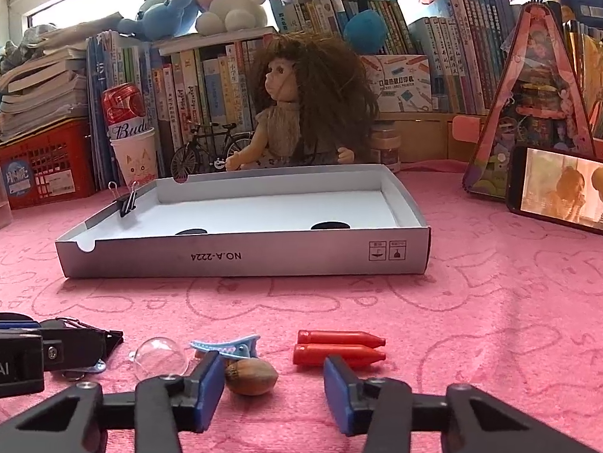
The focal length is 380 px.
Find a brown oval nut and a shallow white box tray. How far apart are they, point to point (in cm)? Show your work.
Brown oval nut: pixel (248, 376), depth: about 15.9 cm
Shallow white box tray: pixel (259, 235), depth: about 26.1 cm
Difference in the image plane: about 6.9 cm
Depth difference = 26.1 - 15.9 = 10.2 cm
Straight-line distance = sqrt(difference in the image plane^2 + depth difference^2) = sqrt(6.9^2 + 10.2^2) = 12.3 cm
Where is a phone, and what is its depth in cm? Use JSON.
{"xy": [557, 187], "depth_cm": 32.2}
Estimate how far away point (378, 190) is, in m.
0.45
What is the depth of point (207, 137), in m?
0.63
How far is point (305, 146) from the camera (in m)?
0.51
